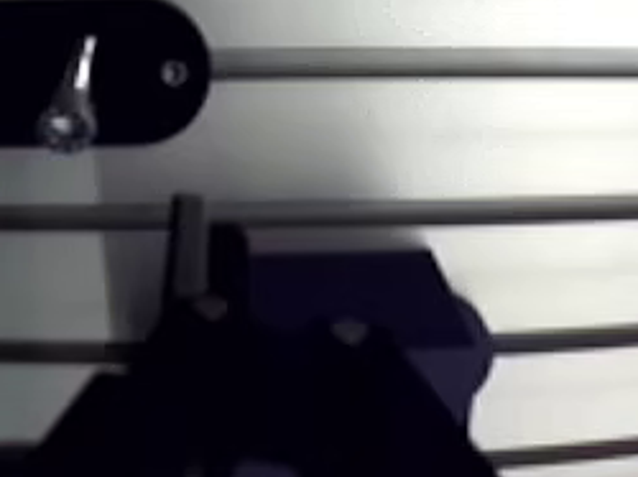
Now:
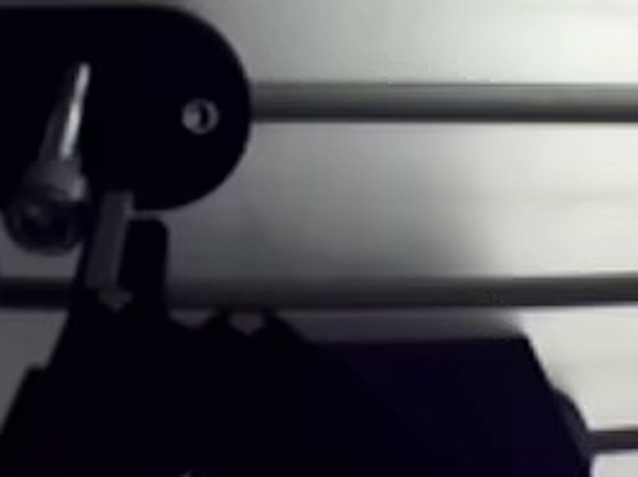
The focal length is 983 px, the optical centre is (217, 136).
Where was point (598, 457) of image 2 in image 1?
[497, 357]
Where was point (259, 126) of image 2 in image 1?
[216, 84]
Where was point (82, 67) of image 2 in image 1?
[89, 37]
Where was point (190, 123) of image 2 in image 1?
[166, 78]
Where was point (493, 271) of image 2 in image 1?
[401, 195]
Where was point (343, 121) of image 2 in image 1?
[281, 80]
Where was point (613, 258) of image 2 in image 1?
[497, 186]
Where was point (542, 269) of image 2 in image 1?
[440, 193]
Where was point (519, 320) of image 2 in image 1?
[424, 236]
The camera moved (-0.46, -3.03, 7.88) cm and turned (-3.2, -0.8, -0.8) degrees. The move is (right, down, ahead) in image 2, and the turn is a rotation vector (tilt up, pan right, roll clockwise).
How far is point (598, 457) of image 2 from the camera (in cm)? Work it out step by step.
Same point in image 1: (497, 357)
Lens distortion: too large to triangulate
Depth by eye ≈ 25.5 cm
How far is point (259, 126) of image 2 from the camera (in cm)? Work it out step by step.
Same point in image 1: (216, 84)
Lens distortion: small
Corrected for the turn = (216, 84) rotated by (3.2, 0.8, 0.8) degrees = (231, 29)
Disparity in y = 29 − 126 = -97 px
Pixels from centre = 29 − 136 = -107 px
Depth = (focal length × move down − pixels from centre × move ahead) ÷ disparity = (983 × (-3.03) − (-107) × 7.88) ÷ (-97) = (-2978.49 − (-843.16)) ÷ (-97) = -2135.33 ÷ (-97) = 22.0 cm
